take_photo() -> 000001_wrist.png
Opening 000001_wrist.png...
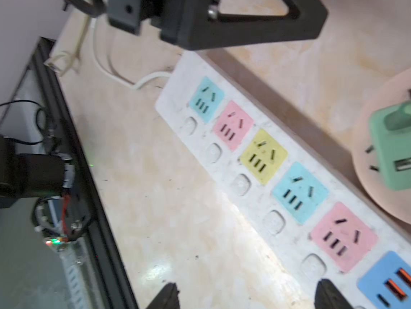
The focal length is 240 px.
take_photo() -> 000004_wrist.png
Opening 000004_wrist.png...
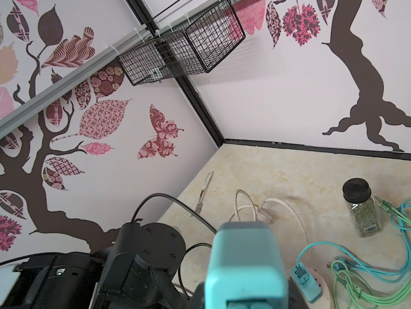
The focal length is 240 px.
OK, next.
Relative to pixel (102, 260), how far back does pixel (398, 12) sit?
50 millimetres
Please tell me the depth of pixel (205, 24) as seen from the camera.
645 millimetres
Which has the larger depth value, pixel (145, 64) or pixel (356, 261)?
pixel (145, 64)
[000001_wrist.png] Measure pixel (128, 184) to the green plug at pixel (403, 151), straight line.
330 millimetres
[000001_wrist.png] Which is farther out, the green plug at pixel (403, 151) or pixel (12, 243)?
pixel (12, 243)
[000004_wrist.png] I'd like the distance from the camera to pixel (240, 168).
779 millimetres
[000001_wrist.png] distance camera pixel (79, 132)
455 millimetres
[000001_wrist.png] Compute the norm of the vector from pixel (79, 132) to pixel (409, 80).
465 millimetres
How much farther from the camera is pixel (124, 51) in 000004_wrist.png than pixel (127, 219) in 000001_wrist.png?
413 millimetres
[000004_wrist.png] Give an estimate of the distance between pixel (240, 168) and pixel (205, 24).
398 millimetres
